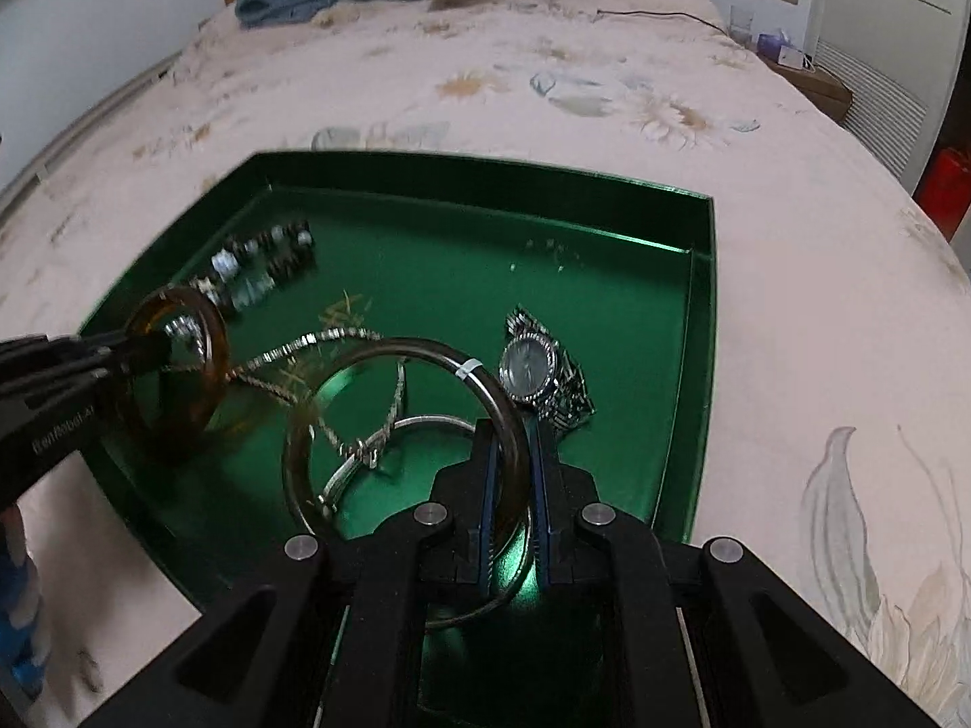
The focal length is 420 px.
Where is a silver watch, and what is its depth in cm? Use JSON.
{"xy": [539, 376], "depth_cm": 13.6}
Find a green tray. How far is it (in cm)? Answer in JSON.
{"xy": [426, 244], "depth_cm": 20.6}
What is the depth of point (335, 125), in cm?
32.3
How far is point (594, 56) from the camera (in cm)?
44.8
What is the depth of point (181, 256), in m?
0.208
